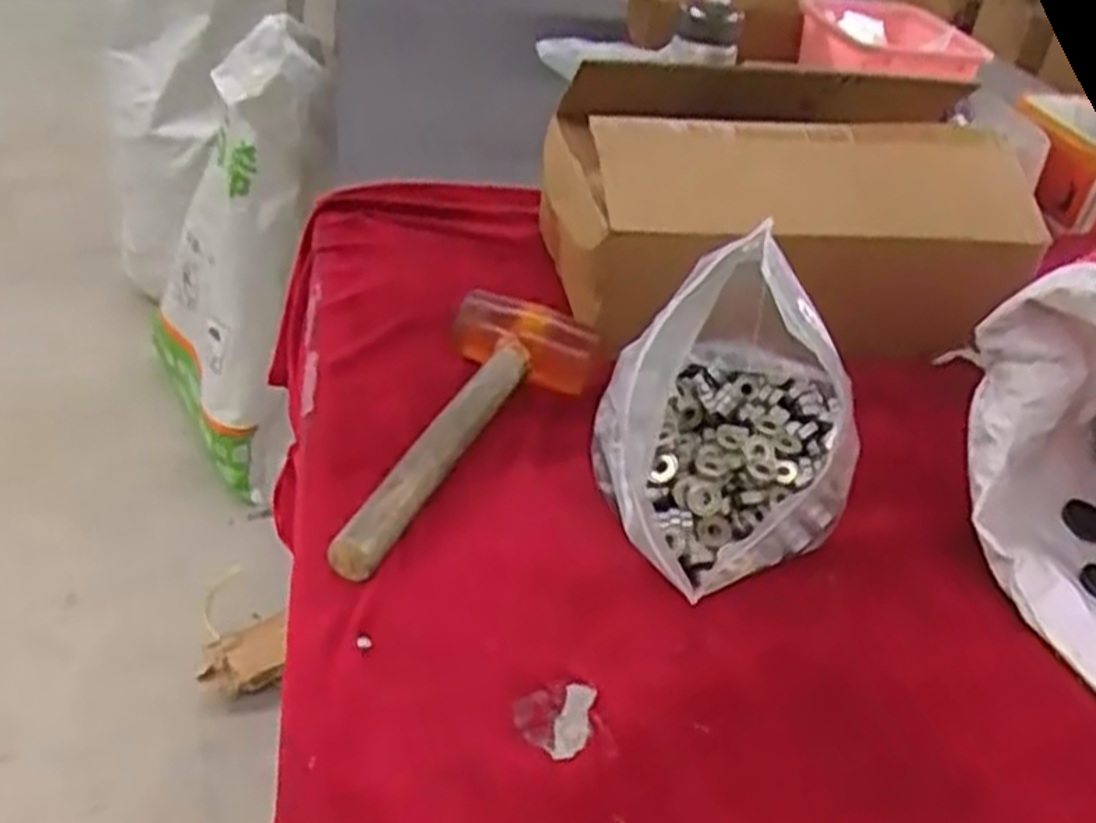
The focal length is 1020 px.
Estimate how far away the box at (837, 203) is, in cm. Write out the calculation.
Opposite edges: (539, 209), (1046, 222)
Physical size ~ 41.8 cm
Apparent size = sqrt((1046 - 539)**2 + (222 - 209)**2) = 507 px
Distance = focal length * physical size / apparent size = 1020 * 41.8 / 507 = 84.1 cm
